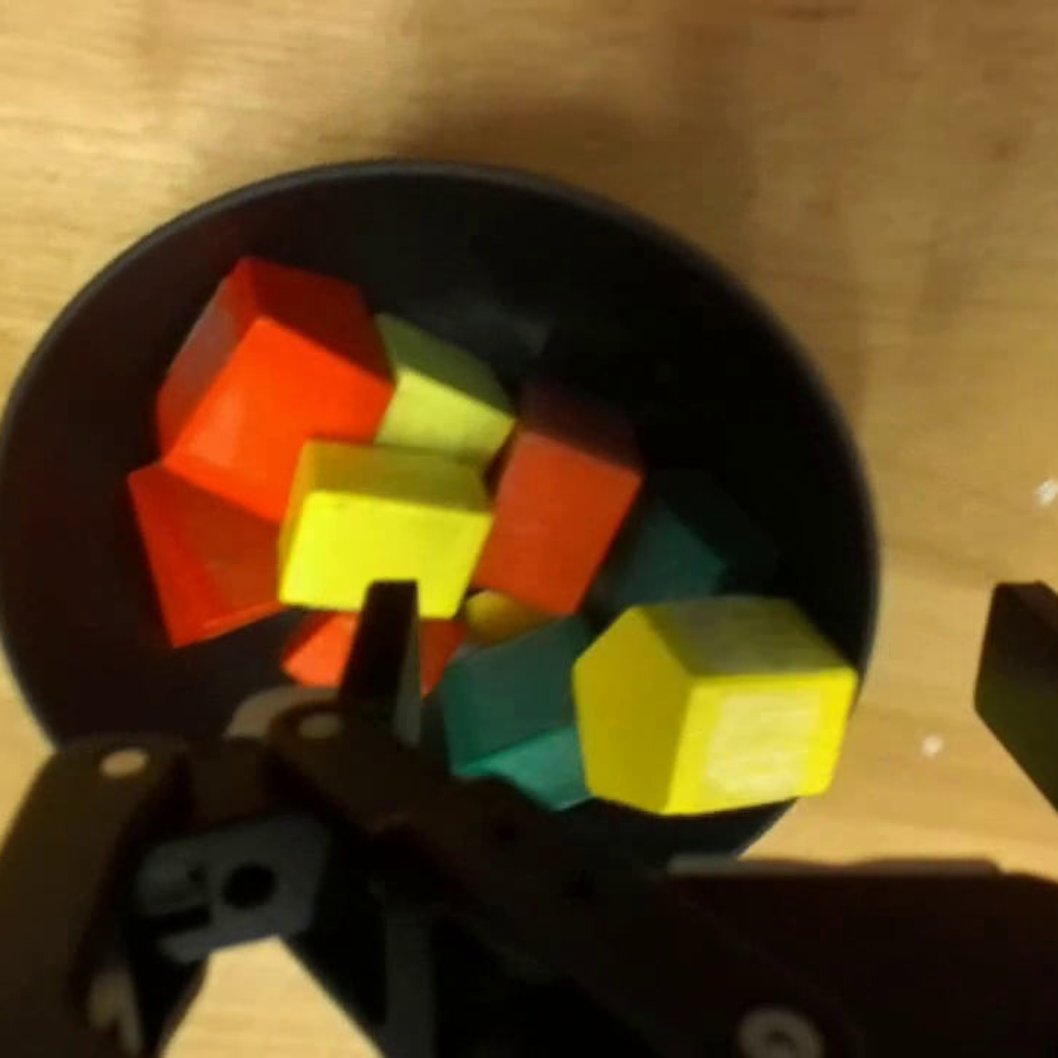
(1) Suppose a gust pushed the red block at 210,545 leftward in the camera's view. Would that bring it nearer to the yellow five-sided block at 713,681 side to side?
Solution: no
(2) If someone meant to list the flatter red-orange block at 275,384 and the yellow five-sided block at 713,681 from right to left but mistakenly went left to right, which would they name first, the yellow five-sided block at 713,681 or the flatter red-orange block at 275,384?
Solution: the flatter red-orange block
(3) If a loop walks image rows from top to bottom, which of the flatter red-orange block at 275,384 or the red block at 210,545 does it hit last?
Solution: the red block
